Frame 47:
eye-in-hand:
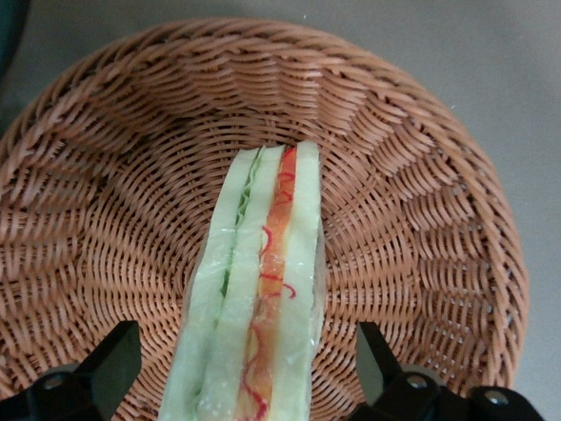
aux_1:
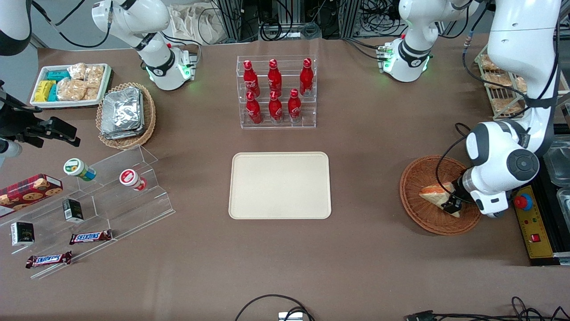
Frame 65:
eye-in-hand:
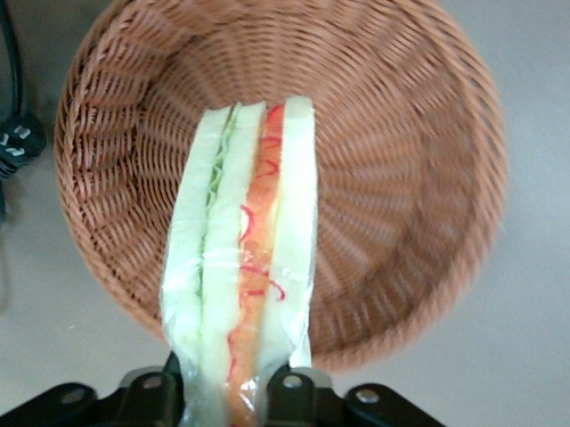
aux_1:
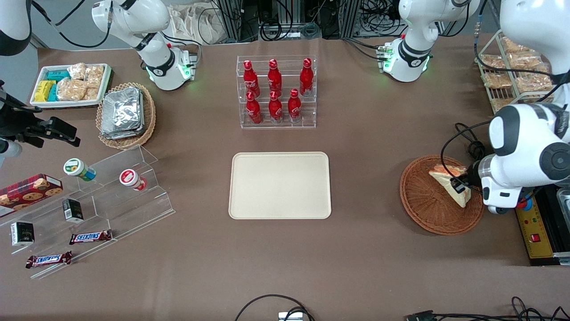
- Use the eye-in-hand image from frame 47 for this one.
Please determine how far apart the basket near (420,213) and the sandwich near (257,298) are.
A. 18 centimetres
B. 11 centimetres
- B. 11 centimetres
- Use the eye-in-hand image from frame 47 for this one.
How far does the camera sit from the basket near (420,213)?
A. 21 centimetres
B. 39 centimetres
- A. 21 centimetres
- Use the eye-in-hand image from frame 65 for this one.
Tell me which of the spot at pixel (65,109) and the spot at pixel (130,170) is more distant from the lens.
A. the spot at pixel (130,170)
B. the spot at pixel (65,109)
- A. the spot at pixel (130,170)
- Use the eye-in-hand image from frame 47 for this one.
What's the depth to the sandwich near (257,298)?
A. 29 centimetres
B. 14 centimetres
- B. 14 centimetres
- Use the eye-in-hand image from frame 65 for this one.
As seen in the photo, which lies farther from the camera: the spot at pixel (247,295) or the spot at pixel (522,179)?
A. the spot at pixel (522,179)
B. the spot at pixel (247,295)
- A. the spot at pixel (522,179)
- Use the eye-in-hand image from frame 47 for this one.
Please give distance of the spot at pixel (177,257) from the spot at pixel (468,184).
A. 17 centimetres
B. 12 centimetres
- A. 17 centimetres
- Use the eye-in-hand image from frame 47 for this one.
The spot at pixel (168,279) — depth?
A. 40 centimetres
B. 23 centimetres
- B. 23 centimetres
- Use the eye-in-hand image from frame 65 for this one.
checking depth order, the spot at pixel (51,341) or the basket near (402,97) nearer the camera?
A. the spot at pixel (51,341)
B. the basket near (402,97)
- B. the basket near (402,97)
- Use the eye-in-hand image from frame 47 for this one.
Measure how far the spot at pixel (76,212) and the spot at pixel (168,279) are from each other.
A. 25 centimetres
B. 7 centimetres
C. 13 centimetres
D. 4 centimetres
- B. 7 centimetres
